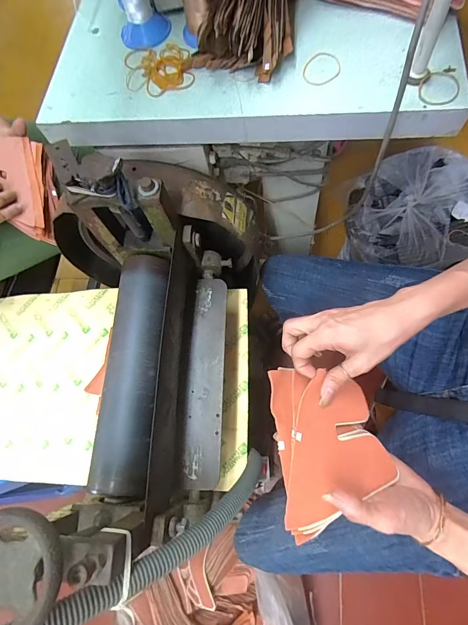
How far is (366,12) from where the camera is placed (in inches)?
17.38

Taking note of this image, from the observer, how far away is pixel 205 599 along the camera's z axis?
694 mm

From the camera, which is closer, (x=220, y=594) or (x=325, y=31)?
(x=325, y=31)

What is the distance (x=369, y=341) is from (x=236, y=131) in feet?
1.002

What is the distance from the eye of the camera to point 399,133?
0.396 m

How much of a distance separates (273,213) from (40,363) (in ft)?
1.850

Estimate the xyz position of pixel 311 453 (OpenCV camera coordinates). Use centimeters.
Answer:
(7.4, 13.6, 31.3)

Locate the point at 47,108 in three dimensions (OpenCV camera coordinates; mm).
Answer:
(-245, -269, 447)

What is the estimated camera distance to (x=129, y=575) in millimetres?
281

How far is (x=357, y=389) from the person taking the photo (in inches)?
14.72

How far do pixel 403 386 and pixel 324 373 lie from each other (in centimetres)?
17.5

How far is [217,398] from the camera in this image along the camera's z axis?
461mm

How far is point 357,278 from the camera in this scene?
530 mm

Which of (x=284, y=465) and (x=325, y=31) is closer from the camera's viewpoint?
(x=284, y=465)

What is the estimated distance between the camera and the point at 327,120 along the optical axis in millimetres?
396

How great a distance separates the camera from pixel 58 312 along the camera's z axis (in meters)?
0.647

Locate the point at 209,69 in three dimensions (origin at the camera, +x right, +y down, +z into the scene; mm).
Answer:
(-30, -308, 428)

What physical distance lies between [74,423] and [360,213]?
86.8cm

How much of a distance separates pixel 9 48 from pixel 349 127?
1.904 metres

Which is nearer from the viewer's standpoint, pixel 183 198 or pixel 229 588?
pixel 183 198

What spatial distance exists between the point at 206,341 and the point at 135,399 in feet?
0.440

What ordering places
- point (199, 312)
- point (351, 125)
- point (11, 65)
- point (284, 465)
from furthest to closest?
1. point (11, 65)
2. point (199, 312)
3. point (351, 125)
4. point (284, 465)

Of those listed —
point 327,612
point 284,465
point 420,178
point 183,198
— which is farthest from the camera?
point 420,178
